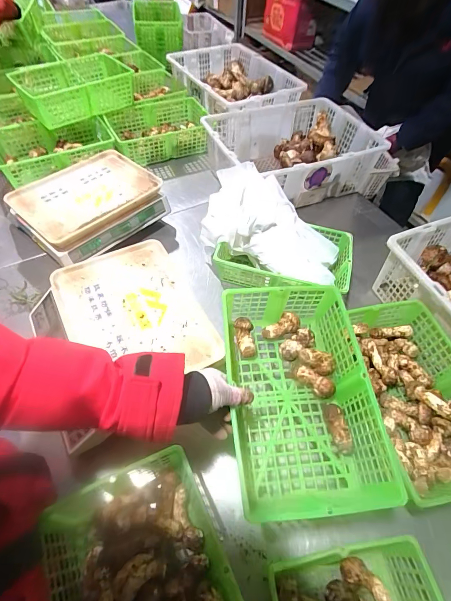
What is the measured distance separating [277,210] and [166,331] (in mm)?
401

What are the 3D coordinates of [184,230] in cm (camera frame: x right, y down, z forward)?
(-11.8, -20.0, 92.7)

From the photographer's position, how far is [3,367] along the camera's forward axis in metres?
0.315

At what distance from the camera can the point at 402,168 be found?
175.9 centimetres

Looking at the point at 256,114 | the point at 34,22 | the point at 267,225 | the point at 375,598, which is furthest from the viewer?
the point at 34,22

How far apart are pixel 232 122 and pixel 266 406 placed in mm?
962

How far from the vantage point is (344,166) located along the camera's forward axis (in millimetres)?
1014

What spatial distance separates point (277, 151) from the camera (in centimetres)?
123.3

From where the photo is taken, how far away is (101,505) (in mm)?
495

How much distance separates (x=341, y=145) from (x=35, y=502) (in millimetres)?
1358

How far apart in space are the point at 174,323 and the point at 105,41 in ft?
6.425

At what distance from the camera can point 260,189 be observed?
30.55 inches

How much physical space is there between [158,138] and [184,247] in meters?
0.439

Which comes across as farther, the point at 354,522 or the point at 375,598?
the point at 354,522

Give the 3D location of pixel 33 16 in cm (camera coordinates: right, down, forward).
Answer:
(-96.7, -142.6, 163.1)

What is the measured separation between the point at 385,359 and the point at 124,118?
1149 mm

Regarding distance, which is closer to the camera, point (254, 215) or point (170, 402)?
point (170, 402)

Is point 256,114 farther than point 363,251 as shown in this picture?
Yes

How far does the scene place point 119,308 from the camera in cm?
62.2

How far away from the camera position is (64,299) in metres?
0.635

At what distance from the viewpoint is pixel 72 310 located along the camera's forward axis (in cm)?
62.5

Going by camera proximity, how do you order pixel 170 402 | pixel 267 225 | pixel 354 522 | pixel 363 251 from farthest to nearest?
pixel 363 251, pixel 267 225, pixel 354 522, pixel 170 402

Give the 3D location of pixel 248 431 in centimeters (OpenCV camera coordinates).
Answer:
(3.9, 21.7, 53.8)
